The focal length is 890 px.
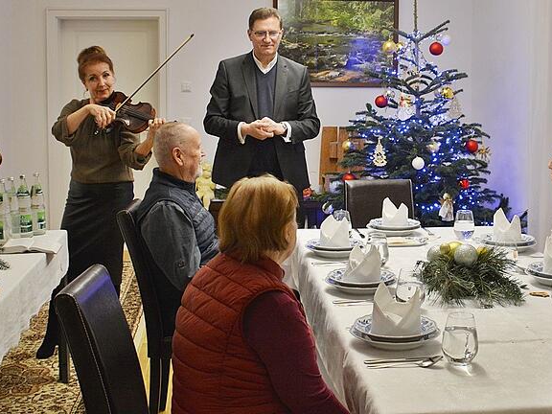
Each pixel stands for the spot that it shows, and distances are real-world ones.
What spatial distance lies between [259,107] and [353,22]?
3.18 m

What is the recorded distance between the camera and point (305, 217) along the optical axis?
6.43 metres

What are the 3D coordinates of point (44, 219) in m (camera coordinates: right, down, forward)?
(-0.94, 0.05, 3.62)

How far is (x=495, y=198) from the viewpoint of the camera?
6.87m

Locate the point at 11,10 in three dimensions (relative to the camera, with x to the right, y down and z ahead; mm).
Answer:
(-2218, -1649, 7435)

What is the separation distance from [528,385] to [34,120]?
6.35 meters

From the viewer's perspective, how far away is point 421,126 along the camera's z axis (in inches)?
237

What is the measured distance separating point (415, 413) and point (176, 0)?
20.5 feet

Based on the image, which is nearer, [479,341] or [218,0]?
[479,341]

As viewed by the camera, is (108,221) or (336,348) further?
(108,221)

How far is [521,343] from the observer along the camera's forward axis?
2.24 m

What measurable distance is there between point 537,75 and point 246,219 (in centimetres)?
431

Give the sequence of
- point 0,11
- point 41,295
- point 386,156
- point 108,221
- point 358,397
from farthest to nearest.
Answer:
point 0,11, point 386,156, point 108,221, point 41,295, point 358,397

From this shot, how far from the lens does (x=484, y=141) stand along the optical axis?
7292 mm

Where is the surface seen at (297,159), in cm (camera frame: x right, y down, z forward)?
(11, -25, 462)

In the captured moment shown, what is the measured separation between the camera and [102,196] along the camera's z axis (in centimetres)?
399

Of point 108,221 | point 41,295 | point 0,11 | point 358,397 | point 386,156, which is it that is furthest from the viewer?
point 0,11

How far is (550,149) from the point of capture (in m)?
5.76

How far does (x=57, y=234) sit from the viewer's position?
3644 millimetres

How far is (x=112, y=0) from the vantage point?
7.50m

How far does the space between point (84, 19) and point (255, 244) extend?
5.98 metres

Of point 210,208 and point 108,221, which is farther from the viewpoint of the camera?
point 210,208

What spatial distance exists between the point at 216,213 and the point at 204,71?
1413mm
